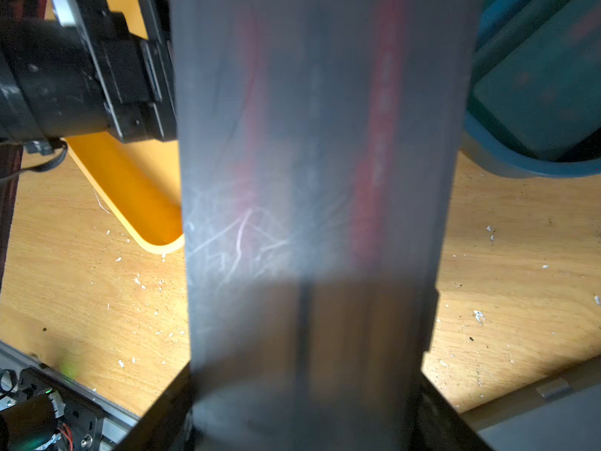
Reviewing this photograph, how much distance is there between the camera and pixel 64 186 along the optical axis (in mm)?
419

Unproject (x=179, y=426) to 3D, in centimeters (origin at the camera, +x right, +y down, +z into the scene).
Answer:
(-3.6, 5.6, 7.4)

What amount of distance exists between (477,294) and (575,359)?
71 millimetres

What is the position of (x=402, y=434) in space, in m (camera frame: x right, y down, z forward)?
(0.028, 0.054, 0.072)

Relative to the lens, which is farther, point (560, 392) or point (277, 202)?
point (560, 392)

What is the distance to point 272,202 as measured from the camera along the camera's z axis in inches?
2.39

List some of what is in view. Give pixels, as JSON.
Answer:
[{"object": "black pencil case", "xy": [314, 195]}]

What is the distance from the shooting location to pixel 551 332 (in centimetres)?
20.0

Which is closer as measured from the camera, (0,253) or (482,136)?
(482,136)

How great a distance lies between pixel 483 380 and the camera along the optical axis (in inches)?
8.32

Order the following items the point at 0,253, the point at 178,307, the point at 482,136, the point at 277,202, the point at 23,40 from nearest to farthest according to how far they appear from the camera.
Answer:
the point at 277,202, the point at 23,40, the point at 482,136, the point at 178,307, the point at 0,253

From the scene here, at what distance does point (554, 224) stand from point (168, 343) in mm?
410

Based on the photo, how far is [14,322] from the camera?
1.453 feet

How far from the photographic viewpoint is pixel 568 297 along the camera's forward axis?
19.8 centimetres

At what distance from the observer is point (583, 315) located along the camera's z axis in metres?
0.20

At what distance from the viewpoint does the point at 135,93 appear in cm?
13.6

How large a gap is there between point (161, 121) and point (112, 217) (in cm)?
30.9

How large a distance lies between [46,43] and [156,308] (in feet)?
0.96
